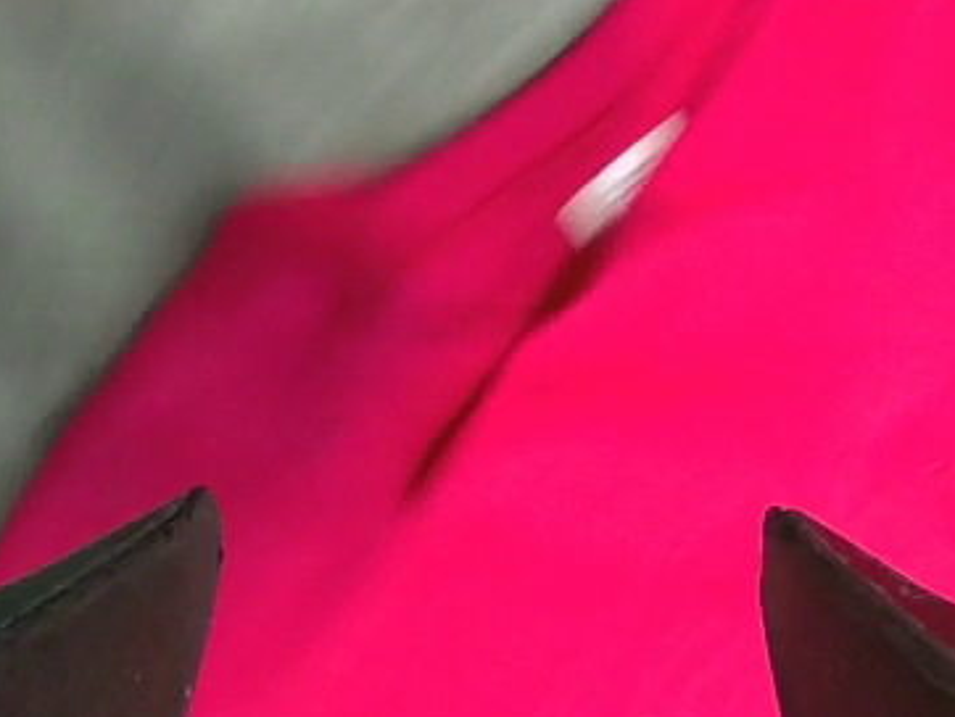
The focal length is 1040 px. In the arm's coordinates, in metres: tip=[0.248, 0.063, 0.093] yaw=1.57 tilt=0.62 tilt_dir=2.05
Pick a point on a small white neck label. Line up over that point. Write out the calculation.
Small white neck label: at (605, 196)
Spot straight below the gripper: (281, 287)
Offset right in the picture ~ 0.076 m
Offset up in the picture ~ 0.003 m
Picture right, in the arm's axes = (cos(yaw), sin(yaw)) = (cos(1.57), sin(1.57)) = (0.001, 1.000)
Picture up, in the arm's axes = (-sin(yaw), cos(yaw)) = (-1.000, 0.001)
Move = offset right * picture right + offset up * picture up = 0.076 * (0.001, 1.000) + 0.003 * (-1.000, 0.001) = (-0.003, 0.076) m
Target = tip + move = (0.248, 0.063) + (-0.003, 0.076) = (0.245, 0.139) m
Distance to move = sqrt((-0.003)**2 + 0.076**2) = 0.076 m
Already lined up (within 0.02 m)? 0.076 >= 0.02, so no
